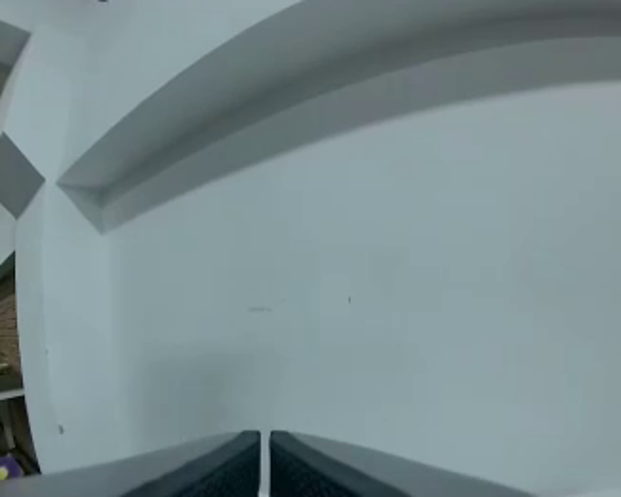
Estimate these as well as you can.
### Please tell me the depth of the point at column 75, row 417 as seen from the camera. I need it in millimeters.
566 millimetres

### Tell me whether the point at column 100, row 437 is closer to the camera than the point at column 492, row 237. Return a boolean.
false

### the depth at the point at column 239, row 408? I need it in millimeters.
513 millimetres

### Say which is more distant from the camera: the point at column 160, row 395 or the point at column 387, row 417.
the point at column 160, row 395

### How long would a straight line from the point at column 387, row 417 to the point at column 100, row 437 be? I need it in millimeters.
831 millimetres

